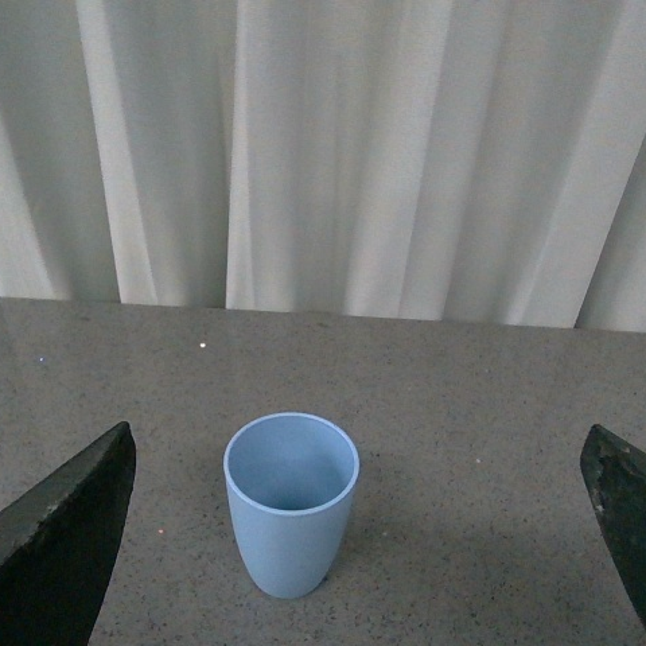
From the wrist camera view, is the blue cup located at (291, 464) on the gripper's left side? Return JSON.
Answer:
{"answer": true}
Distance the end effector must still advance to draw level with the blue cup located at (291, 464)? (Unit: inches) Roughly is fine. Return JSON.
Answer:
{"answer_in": 8}
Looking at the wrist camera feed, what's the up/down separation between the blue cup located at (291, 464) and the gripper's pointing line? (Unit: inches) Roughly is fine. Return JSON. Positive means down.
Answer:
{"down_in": 8}
